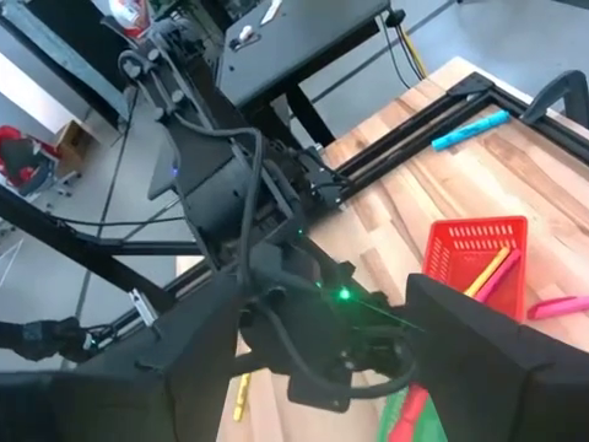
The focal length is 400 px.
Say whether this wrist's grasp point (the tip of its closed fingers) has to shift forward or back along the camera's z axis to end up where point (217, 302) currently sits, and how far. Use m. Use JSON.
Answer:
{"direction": "back", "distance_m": 0.025}

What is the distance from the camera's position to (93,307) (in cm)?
285.3

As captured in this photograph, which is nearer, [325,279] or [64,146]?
[325,279]

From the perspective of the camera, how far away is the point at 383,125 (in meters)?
0.815

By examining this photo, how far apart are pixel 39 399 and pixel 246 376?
24.98 inches

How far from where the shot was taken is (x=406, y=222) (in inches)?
25.08

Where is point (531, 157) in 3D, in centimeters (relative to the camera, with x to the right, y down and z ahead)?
(34.4, -9.2, 57.9)

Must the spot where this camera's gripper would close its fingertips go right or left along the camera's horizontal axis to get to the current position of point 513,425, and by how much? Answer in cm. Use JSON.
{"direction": "right", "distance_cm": 2.7}

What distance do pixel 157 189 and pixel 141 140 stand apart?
3935mm

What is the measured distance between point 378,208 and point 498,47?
1.925 meters

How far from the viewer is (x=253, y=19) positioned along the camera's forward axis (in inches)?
49.76

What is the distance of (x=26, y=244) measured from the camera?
4703 mm

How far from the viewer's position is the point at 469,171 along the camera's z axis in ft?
2.063

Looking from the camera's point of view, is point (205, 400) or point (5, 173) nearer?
point (205, 400)

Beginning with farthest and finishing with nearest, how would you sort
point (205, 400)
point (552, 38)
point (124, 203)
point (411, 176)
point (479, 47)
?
1. point (124, 203)
2. point (479, 47)
3. point (552, 38)
4. point (411, 176)
5. point (205, 400)

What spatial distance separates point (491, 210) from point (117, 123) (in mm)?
6025

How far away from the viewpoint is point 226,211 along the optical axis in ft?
0.969

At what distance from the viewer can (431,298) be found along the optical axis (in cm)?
8.9

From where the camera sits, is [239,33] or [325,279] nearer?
[325,279]

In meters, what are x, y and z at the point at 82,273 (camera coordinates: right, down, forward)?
(-1.797, 0.443, 3.316)

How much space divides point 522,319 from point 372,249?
0.834 ft

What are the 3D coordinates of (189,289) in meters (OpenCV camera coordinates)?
(-0.222, 0.144, 0.834)

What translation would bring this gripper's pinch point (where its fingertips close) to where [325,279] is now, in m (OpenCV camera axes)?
(0.017, 0.028, 0.213)

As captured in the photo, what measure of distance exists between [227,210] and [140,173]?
4057mm

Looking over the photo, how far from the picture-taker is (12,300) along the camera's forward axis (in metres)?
3.868

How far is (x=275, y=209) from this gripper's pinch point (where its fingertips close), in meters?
0.186

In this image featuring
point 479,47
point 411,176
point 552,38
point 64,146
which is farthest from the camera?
point 64,146
